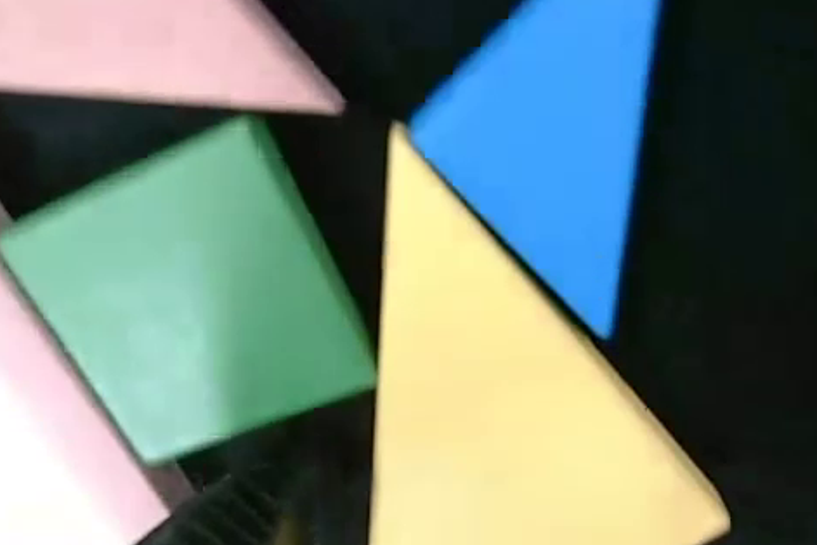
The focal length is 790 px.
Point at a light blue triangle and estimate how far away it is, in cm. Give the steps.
Location: (571, 127)
Edge pixels: (423, 106), (641, 138)
Size in the image = √((641 − 423)² + (138 − 106)²) = 220 px
Real size ≈ 2.4 cm
Depth = focal length × real size / size in the image = 790 × 2.4 / 220 = 8.6 cm
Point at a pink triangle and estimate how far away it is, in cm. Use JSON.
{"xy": [120, 25], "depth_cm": 8.4}
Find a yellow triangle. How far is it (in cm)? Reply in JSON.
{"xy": [510, 476], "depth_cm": 11.2}
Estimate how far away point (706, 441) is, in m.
0.112
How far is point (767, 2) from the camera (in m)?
0.084
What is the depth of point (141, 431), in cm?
10.8
